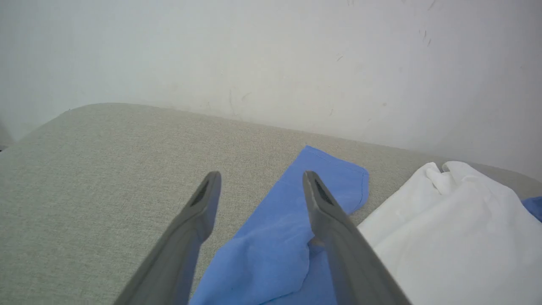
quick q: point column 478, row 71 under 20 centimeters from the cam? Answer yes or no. No
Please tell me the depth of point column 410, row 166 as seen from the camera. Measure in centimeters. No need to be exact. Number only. 37
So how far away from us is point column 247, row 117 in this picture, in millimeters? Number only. 574
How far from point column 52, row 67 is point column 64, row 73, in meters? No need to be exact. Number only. 0.03
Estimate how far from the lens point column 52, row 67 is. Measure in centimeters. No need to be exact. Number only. 51
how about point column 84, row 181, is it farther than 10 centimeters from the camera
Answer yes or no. Yes
